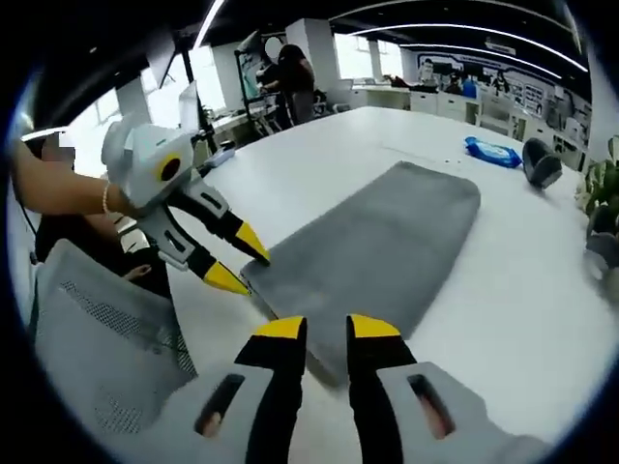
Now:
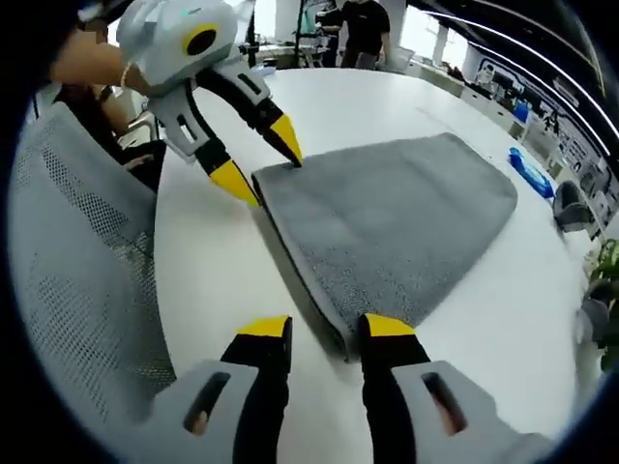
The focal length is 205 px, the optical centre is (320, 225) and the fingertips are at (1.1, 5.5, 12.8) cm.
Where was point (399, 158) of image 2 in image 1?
[357, 212]
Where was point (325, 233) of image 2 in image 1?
[305, 304]
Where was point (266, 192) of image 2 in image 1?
[254, 283]
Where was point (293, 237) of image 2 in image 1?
[283, 312]
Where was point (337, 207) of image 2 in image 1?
[312, 282]
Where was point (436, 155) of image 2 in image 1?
[391, 192]
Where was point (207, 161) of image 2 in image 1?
[198, 266]
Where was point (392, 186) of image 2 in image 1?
[352, 245]
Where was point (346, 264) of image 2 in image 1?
[330, 321]
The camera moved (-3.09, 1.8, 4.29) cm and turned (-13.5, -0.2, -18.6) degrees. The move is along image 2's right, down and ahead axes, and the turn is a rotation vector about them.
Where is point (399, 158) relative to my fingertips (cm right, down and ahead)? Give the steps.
Same point in image 1: (357, 212)
Lens distortion: too large to triangulate
Depth ~ 22.9 cm
Right of the camera ~ 9.8 cm
Down from the camera ~ -8.3 cm
Offset = (right, down, depth) - fingertips = (9.8, -8.3, 22.9) - (1.1, 5.5, 12.8) = (8.7, -13.8, 10.1) cm
Would closing now pinch that exact spot? no
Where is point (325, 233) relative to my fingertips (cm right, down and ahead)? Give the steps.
Same point in image 1: (305, 304)
Lens distortion: small
Without the rotation = (305, 304) rotated by (13.5, 0.2, 18.6) degrees = (291, 245)
Disparity in x = 291 - 325 = -34 px
Pixels from centre = 291 - 320 = -29 px
Depth = (focal length * move right - pixels from centre * move ahead) / disparity = (205 * (-3.09) - (-29) * 4.29) / (-34) = (-633.45 - (-124.41)) / (-34) = -509.04 / (-34) = 15.0 cm
Right of the camera = (x - centre x) * depth / focal length = (325 - 320) * 15.0 / 205 = 0.4 cm
Down from the camera = (y - centre y) * depth / focal length = (233 - 225) * 15.0 / 205 = 0.6 cm
Offset = (right, down, depth) - fingertips = (0.4, 0.6, 15.0) - (1.1, 5.5, 12.8) = (-0.7, -4.9, 2.2) cm
Would closing now pinch that exact spot? no
